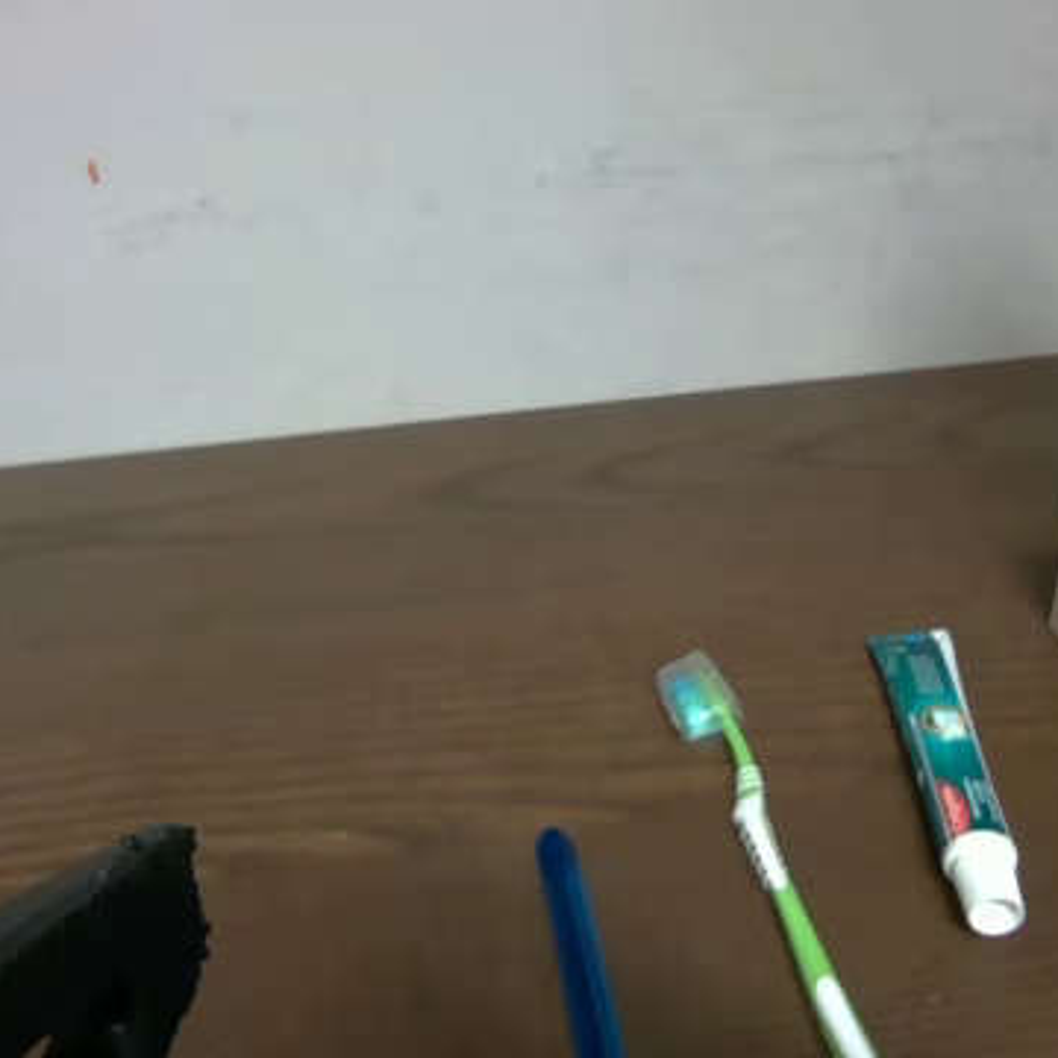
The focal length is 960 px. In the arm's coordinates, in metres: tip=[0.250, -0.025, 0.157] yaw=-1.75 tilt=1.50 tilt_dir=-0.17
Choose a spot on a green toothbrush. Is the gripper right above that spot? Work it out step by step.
Green toothbrush: pixel (697, 695)
Spot straight below the gripper: below the image
Offset right in the image ≈ 0.018 m
Offset up in the image ≈ 0.217 m
Image right, in the arm's axes = (cos(yaw), sin(yaw)) = (cos(-1.75), sin(-1.75)) = (-0.178, -0.984)
Image up, in the arm's axes = (-sin(yaw), cos(yaw)) = (0.984, -0.178)
Move = offset right × image right + offset up × image up = 0.018 × (-0.178, -0.984) + 0.217 × (0.984, -0.178) = (0.210, -0.056) m
Goal = tip + move = (0.250, -0.025) + (0.210, -0.056) = (0.460, -0.081) m
Length of the move = √(0.210² + (-0.056)²) = 0.217 m
Lined up (within 0.02 m)? 0.217 ≥ 0.02, so no
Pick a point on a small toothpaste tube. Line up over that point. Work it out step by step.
Small toothpaste tube: pixel (912, 656)
Spot straight below the gripper: below the image
Offset right in the image ≈ 0.101 m
Offset up in the image ≈ 0.229 m
Image right, in the arm's axes = (cos(yaw), sin(yaw)) = (cos(-1.75), sin(-1.75)) = (-0.178, -0.984)
Image up, in the arm's axes = (-sin(yaw), cos(yaw)) = (0.984, -0.178)
Move = offset right × image right + offset up × image up = 0.101 × (-0.178, -0.984) + 0.229 × (0.984, -0.178) = (0.207, -0.140) m
Goal = tip + move = (0.250, -0.025) + (0.207, -0.140) = (0.457, -0.165) m
Length of the move = √(0.207² + (-0.140)²) = 0.250 m
Already lined up (within 0.02 m)? 0.250 ≥ 0.02, so no
